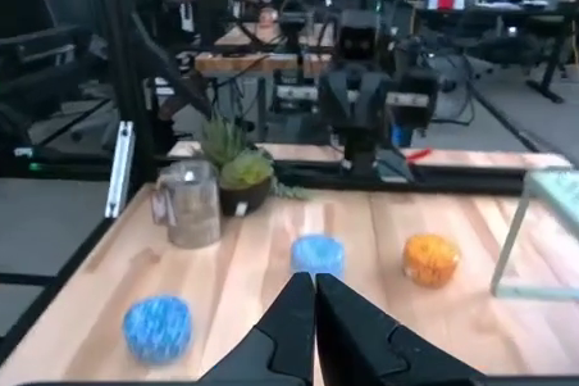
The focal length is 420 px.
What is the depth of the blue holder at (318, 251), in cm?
47.7
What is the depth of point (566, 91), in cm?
403.7
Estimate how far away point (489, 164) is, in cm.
76.1
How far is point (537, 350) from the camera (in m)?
0.404
